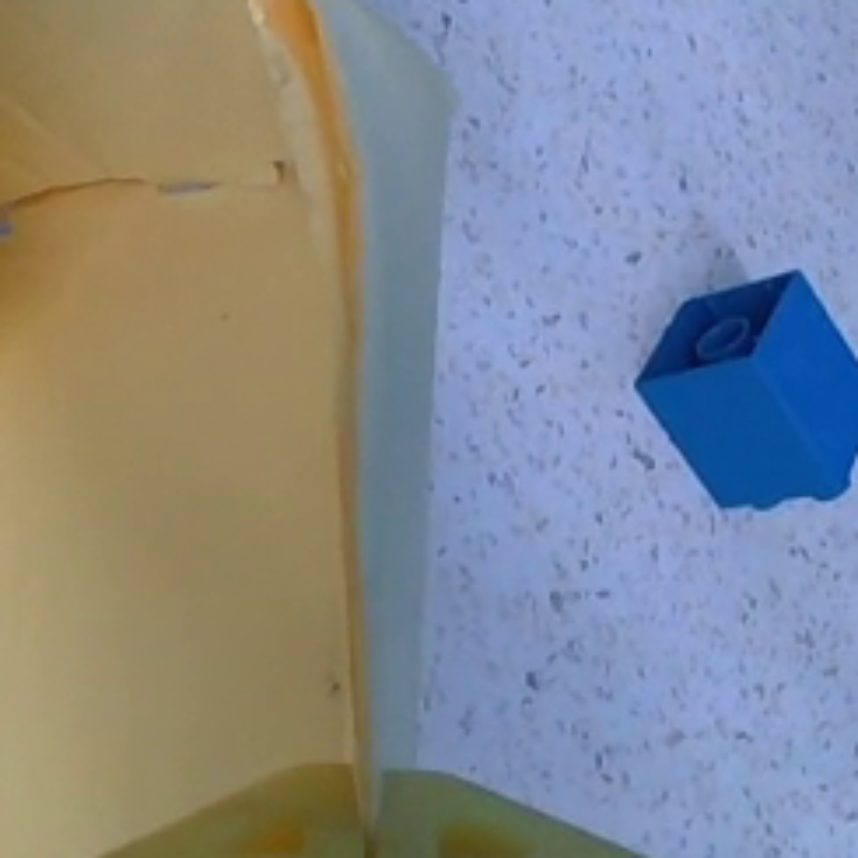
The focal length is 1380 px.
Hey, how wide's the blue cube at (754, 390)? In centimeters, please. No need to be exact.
Probably around 4 cm.
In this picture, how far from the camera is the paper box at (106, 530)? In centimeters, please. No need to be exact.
About 13 cm from the camera.
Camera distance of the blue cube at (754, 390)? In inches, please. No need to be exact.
Depth: 11 in.
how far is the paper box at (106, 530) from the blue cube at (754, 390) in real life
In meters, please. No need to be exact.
Around 0.19 m.
